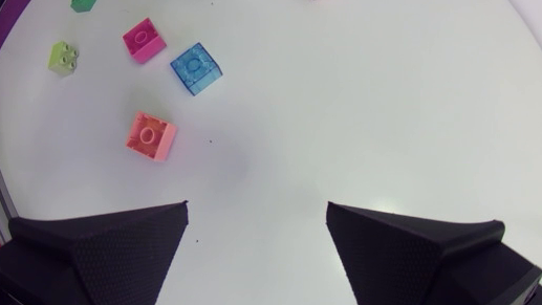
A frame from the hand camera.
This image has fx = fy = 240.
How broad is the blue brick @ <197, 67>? 3.1 cm, roughly.
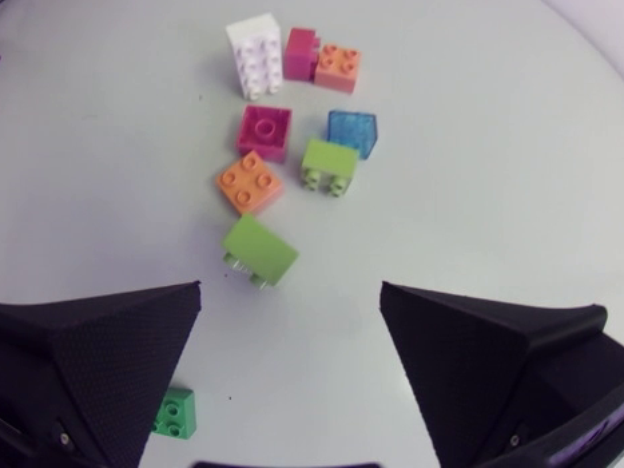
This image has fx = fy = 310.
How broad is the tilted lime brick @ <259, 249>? 2.2 cm, roughly.
